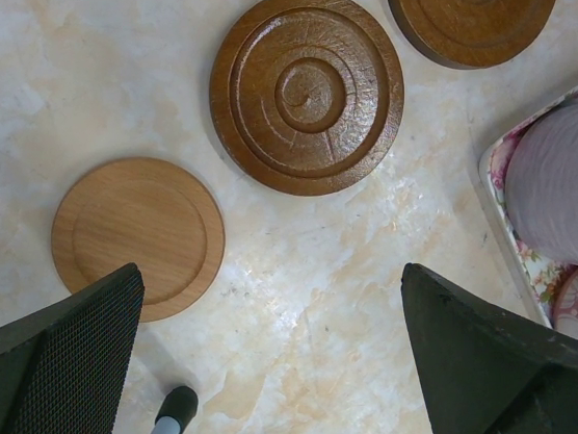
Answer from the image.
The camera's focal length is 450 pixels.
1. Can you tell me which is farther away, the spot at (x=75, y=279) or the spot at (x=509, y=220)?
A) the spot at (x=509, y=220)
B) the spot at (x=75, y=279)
A)
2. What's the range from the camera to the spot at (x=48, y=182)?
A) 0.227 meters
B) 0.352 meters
A)
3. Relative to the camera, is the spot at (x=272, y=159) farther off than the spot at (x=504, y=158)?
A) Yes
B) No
B)
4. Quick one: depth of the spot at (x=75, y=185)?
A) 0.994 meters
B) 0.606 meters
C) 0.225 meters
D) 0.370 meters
C)
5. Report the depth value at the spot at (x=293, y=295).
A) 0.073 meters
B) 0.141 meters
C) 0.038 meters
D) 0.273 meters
D)
